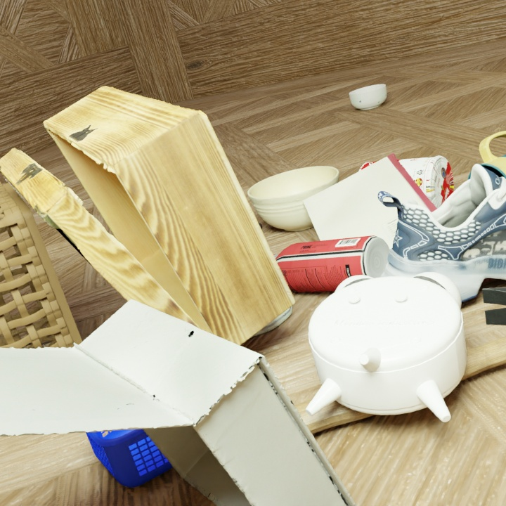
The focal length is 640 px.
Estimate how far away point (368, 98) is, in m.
1.802
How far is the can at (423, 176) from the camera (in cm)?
95.6
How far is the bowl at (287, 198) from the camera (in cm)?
104.9
